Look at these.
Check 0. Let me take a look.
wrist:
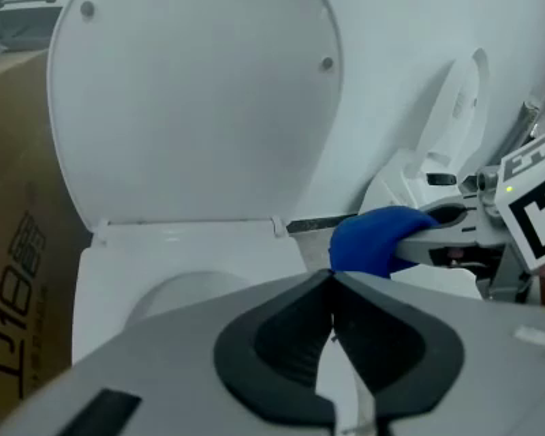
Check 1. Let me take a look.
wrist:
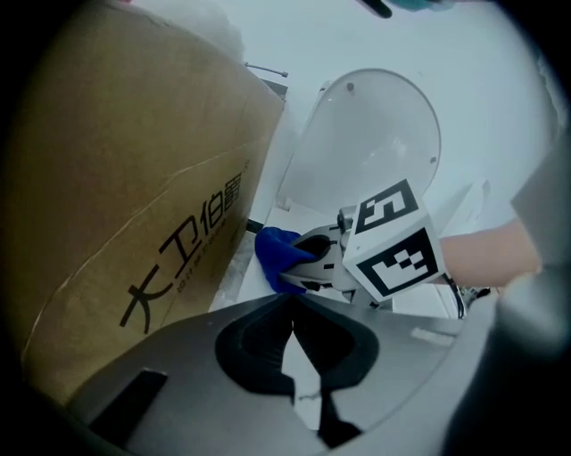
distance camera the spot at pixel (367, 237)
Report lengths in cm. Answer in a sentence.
The estimated depth of the spot at pixel (367, 237) from the camera is 8.9 cm.
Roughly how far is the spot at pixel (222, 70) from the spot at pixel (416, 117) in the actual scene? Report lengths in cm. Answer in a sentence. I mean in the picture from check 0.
The distance from the spot at pixel (222, 70) to the spot at pixel (416, 117) is 77.4 cm.
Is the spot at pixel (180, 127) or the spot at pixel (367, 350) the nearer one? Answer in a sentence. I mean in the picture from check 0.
For the spot at pixel (180, 127) versus the spot at pixel (367, 350), closer to the camera is the spot at pixel (367, 350).
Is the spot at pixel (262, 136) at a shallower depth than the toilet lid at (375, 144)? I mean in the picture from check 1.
nope
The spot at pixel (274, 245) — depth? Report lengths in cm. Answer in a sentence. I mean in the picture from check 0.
In camera coordinates, the spot at pixel (274, 245) has a depth of 38.5 cm.
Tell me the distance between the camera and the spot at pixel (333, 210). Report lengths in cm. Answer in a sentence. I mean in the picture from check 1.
The distance from the camera to the spot at pixel (333, 210) is 35.5 cm.
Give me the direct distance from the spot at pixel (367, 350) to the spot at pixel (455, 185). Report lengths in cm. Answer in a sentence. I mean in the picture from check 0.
Going straight from the spot at pixel (367, 350) to the spot at pixel (455, 185) covers 95.0 cm.
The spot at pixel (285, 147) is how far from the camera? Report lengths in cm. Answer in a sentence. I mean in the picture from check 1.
Measured from the camera, the spot at pixel (285, 147) is 48.3 cm away.
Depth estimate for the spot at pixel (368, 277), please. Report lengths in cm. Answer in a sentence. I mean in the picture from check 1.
The spot at pixel (368, 277) appears at a camera distance of 9.0 cm.
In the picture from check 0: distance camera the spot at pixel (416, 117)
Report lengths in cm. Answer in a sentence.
The z-distance from the camera to the spot at pixel (416, 117) is 60.6 cm.
